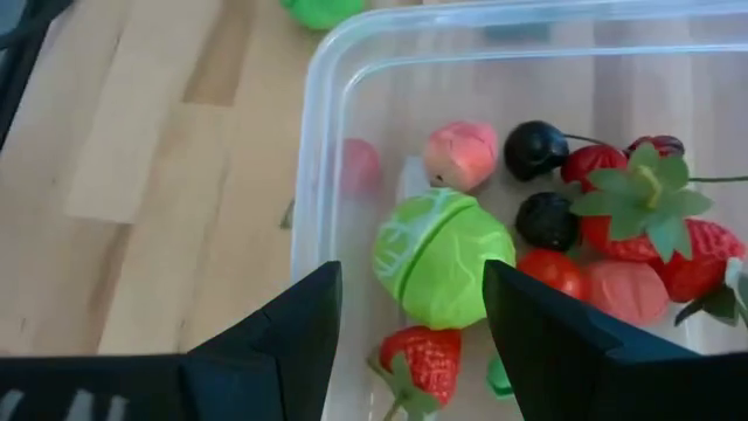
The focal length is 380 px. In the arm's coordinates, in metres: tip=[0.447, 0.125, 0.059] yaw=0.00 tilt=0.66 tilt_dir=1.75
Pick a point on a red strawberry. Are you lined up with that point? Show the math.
Red strawberry: at (596, 157)
Going straight down, the gripper lands at: (419, 287)
Gap right in the image ≈ 0.072 m
Gap up in the image ≈ 0.051 m
Image right, in the arm's axes = (cos(yaw), sin(yaw)) = (cos(0.00), sin(0.00)) = (1.000, 0.000)
Image up, in the arm's axes = (-sin(yaw), cos(yaw)) = (0.000, 1.000)
Move = gap right × image right + gap up × image up = 0.072 × (1.000, 0.000) + 0.051 × (0.000, 1.000) = (0.072, 0.051) m
Target = tip + move = (0.447, 0.125) + (0.072, 0.051) = (0.519, 0.176) m
Length of the move = √(0.072² + 0.051²) = 0.088 m
Lined up (within 0.02 m)? 0.088 ≥ 0.02, so no
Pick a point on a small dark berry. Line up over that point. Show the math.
Small dark berry: at (546, 223)
Going straight down, the gripper lands at: (419, 287)
Gap right in the image ≈ 0.050 m
Gap up in the image ≈ 0.025 m
Image right, in the arm's axes = (cos(yaw), sin(yaw)) = (cos(0.00), sin(0.00)) = (1.000, 0.000)
Image up, in the arm's axes = (-sin(yaw), cos(yaw)) = (0.000, 1.000)
Move = gap right × image right + gap up × image up = 0.050 × (1.000, 0.000) + 0.025 × (0.000, 1.000) = (0.050, 0.025) m
Target = tip + move = (0.447, 0.125) + (0.050, 0.025) = (0.497, 0.150) m
Length of the move = √(0.050² + 0.025²) = 0.056 m
Lined up to begin with (within 0.02 m)? 0.056 ≥ 0.02, so no
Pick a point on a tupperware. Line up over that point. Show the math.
Tupperware: at (624, 70)
Going straight down, the gripper lands at: (419, 287)
Gap right in the image ≈ 0.099 m
Gap up in the image ≈ 0.102 m
Image right, in the arm's axes = (cos(yaw), sin(yaw)) = (cos(0.00), sin(0.00)) = (1.000, 0.000)
Image up, in the arm's axes = (-sin(yaw), cos(yaw)) = (0.000, 1.000)
Move = gap right × image right + gap up × image up = 0.099 × (1.000, 0.000) + 0.102 × (0.000, 1.000) = (0.099, 0.102) m
Target = tip + move = (0.447, 0.125) + (0.099, 0.102) = (0.546, 0.227) m
Length of the move = √(0.099² + 0.102²) = 0.142 m
Lined up to begin with (within 0.02 m)? 0.142 ≥ 0.02, so no
